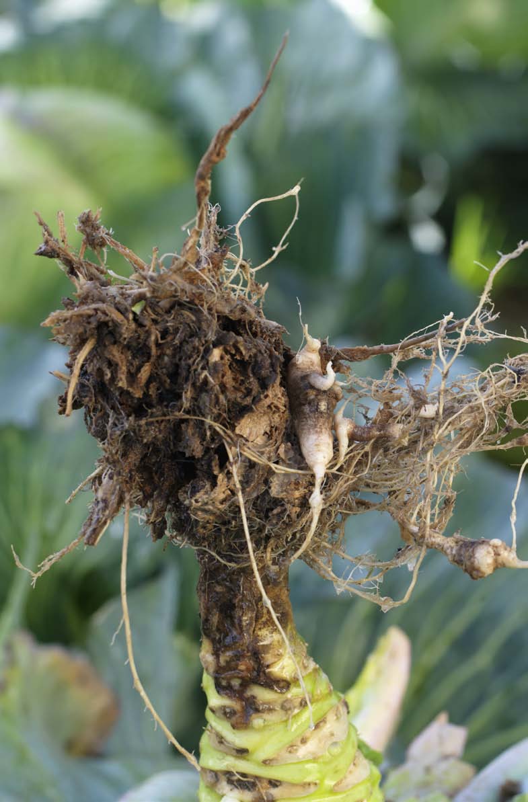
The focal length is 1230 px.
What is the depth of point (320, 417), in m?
0.28
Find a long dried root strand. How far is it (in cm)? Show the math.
Pixel: (130, 647)
Edge pixels: (125, 503), (198, 770)
Apparent size = sqrt((198 - 125)**2 + (770 - 503)**2) = 277 px
Real size ~ 6.1 cm
Distance from the camera = focal length * real size / apparent size = 1230 * 6.1 / 277 = 27.1 cm
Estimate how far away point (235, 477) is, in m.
0.27
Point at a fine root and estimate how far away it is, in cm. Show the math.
Pixel: (261, 585)
Edge pixels: (225, 444), (312, 727)
Apparent size = sqrt((312 - 225)**2 + (727 - 444)**2) = 296 px
Real size ~ 6.6 cm
Distance from the camera = focal length * real size / apparent size = 1230 * 6.6 / 296 = 27.4 cm
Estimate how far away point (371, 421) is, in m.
0.29
